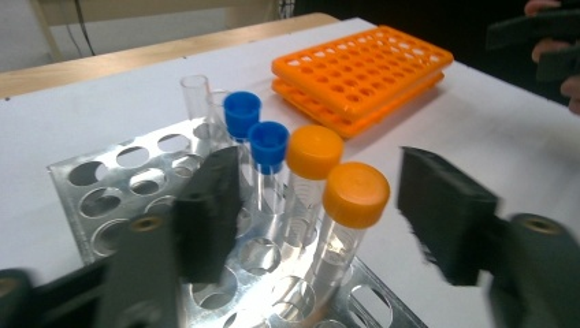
In the camera view, does sliding the blue cap at <242, 104> away from the orange-capped tube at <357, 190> mean moving it left or right?
Answer:
left
Pulling a string tight with the blue cap at <242, 104> as the anchor and the orange-capped tube as the far end, which way does it stretch in the image, left or right?
Answer:
right
